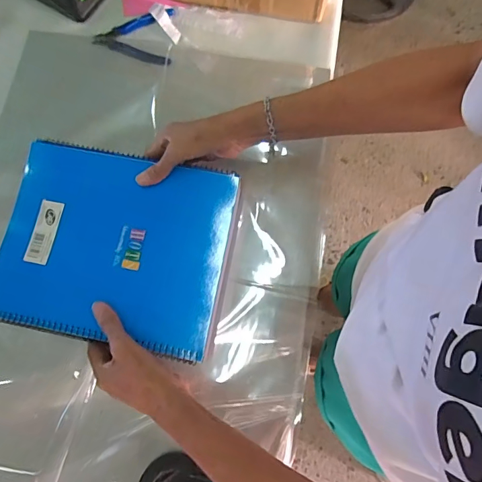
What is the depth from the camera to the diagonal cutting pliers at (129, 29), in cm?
58.3
